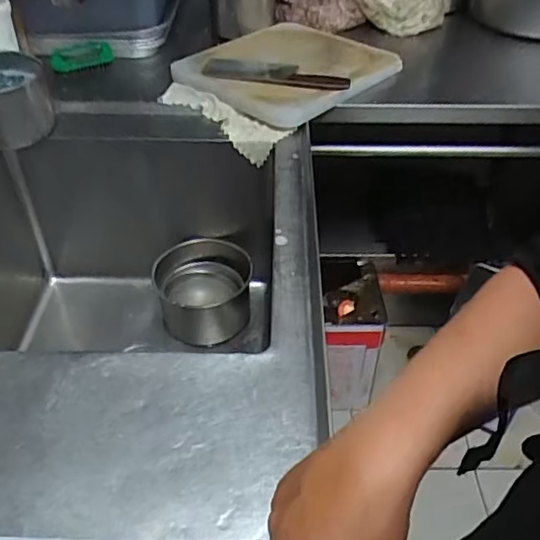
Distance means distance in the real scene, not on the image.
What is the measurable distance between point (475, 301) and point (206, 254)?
2.798ft

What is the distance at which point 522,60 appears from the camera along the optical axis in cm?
135.3

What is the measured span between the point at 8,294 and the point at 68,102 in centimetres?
44.8

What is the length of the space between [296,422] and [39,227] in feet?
2.603

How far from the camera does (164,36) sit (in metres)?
1.258

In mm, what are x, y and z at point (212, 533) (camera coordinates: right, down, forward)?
(-53, 240, 520)

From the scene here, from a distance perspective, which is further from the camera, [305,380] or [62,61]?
[62,61]

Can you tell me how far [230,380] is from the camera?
25.61 inches

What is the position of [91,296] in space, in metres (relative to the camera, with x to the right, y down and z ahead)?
(-0.400, 0.060, 1.279)

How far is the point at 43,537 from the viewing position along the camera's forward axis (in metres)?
0.503

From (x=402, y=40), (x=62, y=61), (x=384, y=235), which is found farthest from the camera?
(x=384, y=235)

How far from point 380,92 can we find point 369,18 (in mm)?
285

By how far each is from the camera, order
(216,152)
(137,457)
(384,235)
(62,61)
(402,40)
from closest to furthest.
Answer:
(137,457), (216,152), (62,61), (402,40), (384,235)

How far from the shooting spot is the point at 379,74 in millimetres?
1196

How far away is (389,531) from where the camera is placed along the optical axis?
0.316m

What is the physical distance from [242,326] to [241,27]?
797mm

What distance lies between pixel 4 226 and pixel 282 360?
2.470 feet

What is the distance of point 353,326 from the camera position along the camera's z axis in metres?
1.361

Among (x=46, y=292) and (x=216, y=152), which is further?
(x=46, y=292)

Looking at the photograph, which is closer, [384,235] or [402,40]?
[402,40]

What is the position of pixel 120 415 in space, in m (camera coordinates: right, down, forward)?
(-0.160, 0.156, 0.612)

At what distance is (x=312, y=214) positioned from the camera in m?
0.905

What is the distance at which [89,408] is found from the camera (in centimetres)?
62.0
